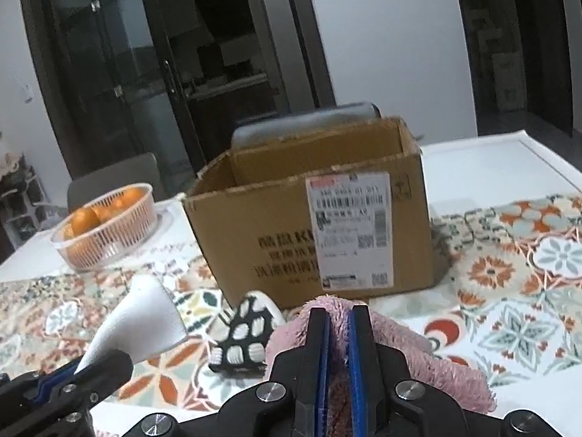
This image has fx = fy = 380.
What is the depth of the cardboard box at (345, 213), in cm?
36.8
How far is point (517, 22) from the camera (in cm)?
293.0
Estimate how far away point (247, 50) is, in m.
3.379
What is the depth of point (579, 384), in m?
0.229
